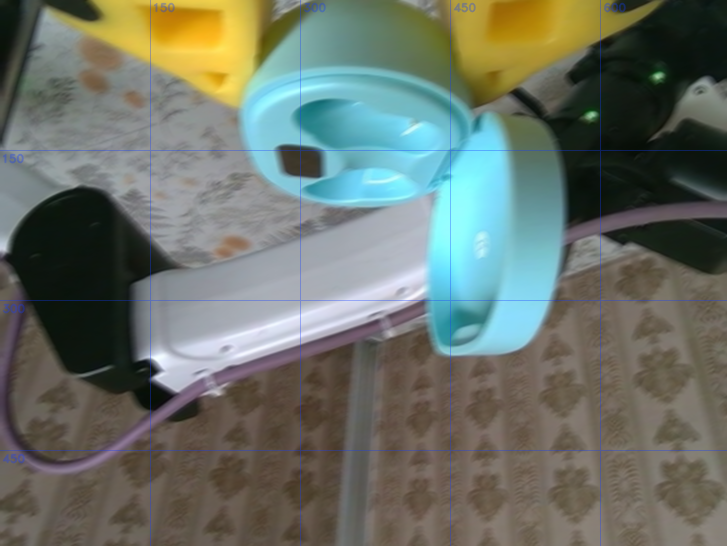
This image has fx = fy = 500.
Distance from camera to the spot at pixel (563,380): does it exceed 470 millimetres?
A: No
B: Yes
B
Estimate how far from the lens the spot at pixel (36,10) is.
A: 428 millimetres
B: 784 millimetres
A
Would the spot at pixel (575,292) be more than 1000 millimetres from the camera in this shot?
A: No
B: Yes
A
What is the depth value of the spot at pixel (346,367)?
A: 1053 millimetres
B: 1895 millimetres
A
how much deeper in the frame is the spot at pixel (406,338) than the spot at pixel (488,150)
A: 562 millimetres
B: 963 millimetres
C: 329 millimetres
B
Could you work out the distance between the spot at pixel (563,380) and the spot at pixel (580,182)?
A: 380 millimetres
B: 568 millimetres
B
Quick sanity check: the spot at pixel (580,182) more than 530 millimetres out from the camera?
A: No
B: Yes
A
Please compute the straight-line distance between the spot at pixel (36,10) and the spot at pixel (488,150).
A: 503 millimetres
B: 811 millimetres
A
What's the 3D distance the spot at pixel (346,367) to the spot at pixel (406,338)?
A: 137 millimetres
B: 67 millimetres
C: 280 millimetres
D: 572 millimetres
A
